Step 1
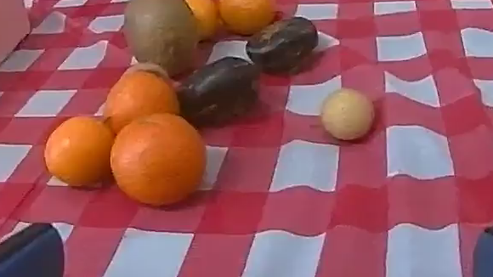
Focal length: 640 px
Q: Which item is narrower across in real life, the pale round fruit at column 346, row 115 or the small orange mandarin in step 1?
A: the pale round fruit
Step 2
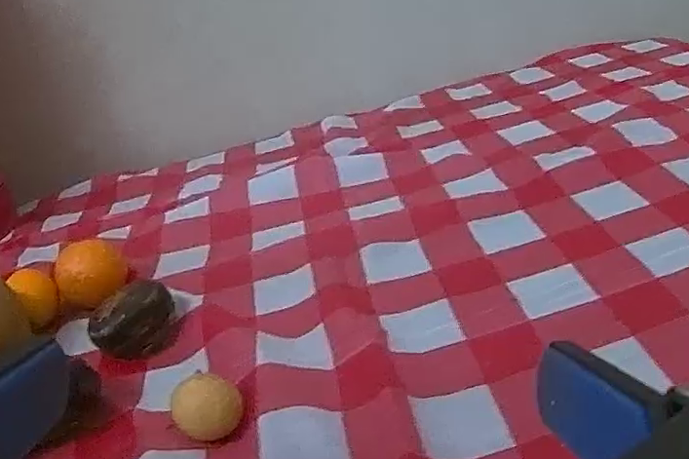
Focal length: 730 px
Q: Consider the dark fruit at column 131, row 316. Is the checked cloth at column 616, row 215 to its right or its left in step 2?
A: right
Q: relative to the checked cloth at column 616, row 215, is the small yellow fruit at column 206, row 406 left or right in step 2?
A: left
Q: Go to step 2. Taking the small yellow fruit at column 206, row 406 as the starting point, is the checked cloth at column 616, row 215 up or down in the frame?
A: up
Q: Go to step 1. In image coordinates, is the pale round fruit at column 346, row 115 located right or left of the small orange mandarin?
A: right
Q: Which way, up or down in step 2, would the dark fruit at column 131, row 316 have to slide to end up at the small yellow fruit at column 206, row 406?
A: down
